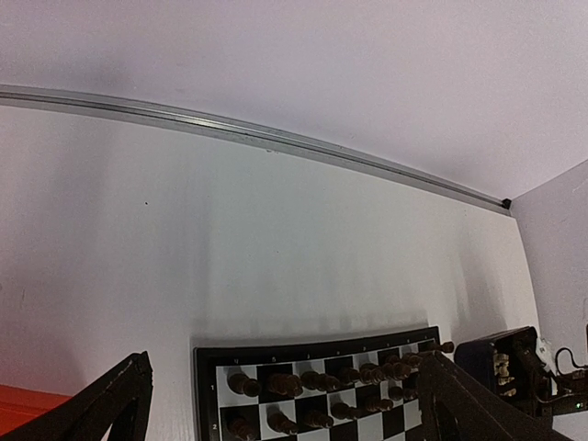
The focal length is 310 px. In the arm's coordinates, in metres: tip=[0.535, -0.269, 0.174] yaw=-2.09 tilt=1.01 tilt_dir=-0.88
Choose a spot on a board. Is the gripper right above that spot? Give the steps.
Board: at (219, 403)
Where the gripper would land: (186, 365)
Error right in the picture ≈ 0.022 m
Error up in the picture ≈ -0.029 m
Picture right, in the arm's axes = (cos(yaw), sin(yaw)) = (cos(-2.09), sin(-2.09)) = (-0.496, -0.868)
Picture up, in the arm's axes = (-sin(yaw), cos(yaw)) = (0.868, -0.496)
Move = error right × picture right + error up × picture up = 0.022 × (-0.496, -0.868) + (-0.029) × (0.868, -0.496) = (-0.036, -0.005) m
Goal = tip + move = (0.535, -0.269) + (-0.036, -0.005) = (0.499, -0.274) m
Length of the move = √((-0.036)² + (-0.005)²) = 0.036 m
Lined up (within 0.02 m)? 0.036 ≥ 0.02, so no
